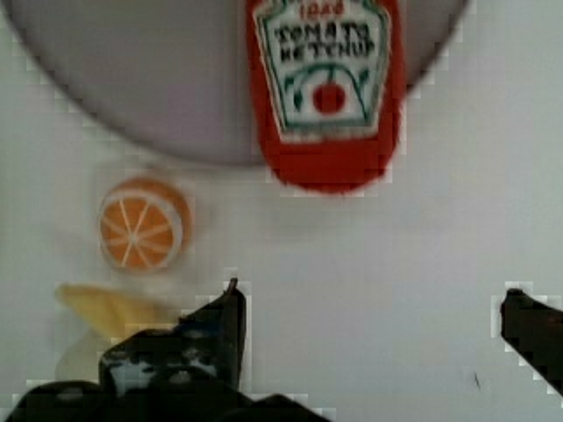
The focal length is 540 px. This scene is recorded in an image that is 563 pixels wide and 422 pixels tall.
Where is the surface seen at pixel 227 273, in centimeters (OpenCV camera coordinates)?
(-2.8, 3.2, 28.1)

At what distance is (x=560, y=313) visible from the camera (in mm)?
144

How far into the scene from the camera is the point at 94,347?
0.917 ft

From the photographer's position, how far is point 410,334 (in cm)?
27.8

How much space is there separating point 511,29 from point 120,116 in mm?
219

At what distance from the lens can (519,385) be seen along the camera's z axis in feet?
0.908

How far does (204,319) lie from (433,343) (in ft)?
0.591

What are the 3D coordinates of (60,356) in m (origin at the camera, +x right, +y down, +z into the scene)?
(-0.114, 0.075, 0.279)

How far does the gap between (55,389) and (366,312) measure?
20.1 centimetres

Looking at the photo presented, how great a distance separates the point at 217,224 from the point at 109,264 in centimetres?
5.9

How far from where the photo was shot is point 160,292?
279 mm

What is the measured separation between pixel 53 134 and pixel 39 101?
0.86 inches

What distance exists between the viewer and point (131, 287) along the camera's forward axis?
0.916 feet

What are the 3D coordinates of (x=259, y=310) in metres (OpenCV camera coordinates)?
(-0.011, 0.051, 0.277)

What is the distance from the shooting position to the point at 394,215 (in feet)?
0.943

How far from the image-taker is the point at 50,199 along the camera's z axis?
0.935 feet

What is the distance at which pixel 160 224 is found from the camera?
0.889 feet

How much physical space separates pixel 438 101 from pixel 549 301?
0.120m
